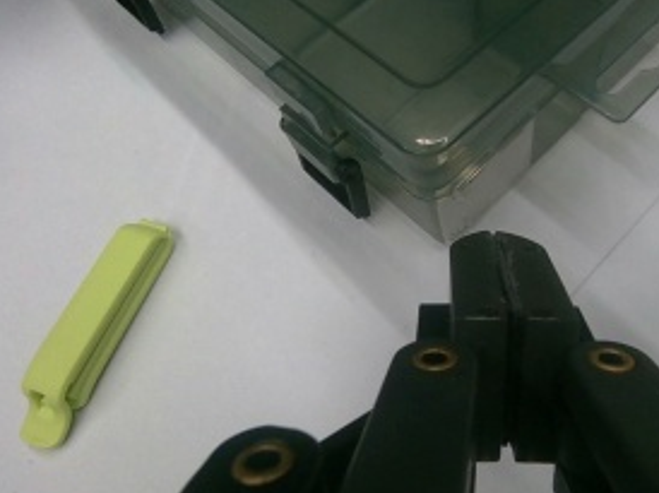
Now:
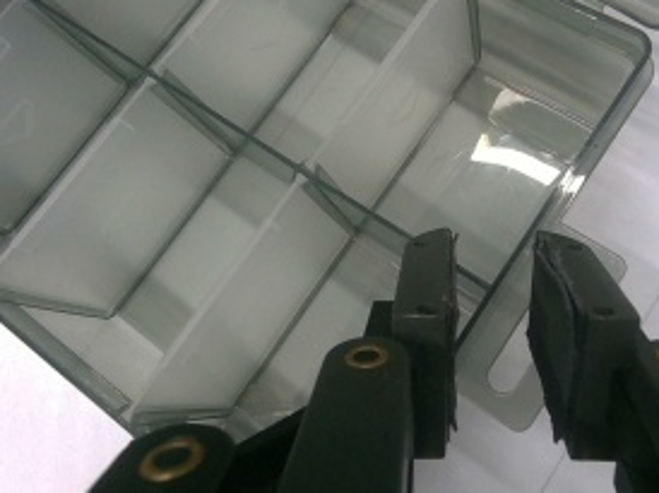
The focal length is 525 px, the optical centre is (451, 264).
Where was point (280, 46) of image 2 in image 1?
out of view
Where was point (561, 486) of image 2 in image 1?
[630, 245]
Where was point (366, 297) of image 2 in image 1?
[476, 89]
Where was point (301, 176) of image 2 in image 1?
out of view
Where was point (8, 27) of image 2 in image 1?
out of view
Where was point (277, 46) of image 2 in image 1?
out of view
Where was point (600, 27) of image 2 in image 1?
out of view
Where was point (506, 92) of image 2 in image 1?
out of view
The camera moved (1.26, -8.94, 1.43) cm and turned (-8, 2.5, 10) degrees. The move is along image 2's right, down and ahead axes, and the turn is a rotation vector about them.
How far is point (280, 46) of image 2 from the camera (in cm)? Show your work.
Match in image 1: out of view, so can't triangulate
Depth by eye ≈ 15.5 cm
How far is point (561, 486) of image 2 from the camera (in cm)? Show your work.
Match in image 1: (630, 245)
Lens distortion: small
Corrected for the turn = (630, 245) rotated by (8, -2.5, -10) degrees = (596, 143)
Disparity in y = 143 − 486 = -343 px
Pixels from centre = 143 − 264 = -121 px
Depth = (focal length × move down − pixels from centre × move ahead) / disparity = (525 × (-8.94) − (-121) × 1.43) / (-343) = (-4693.5 − (-173.03)) / (-343) = -4520.47 / (-343) = 13.2 cm
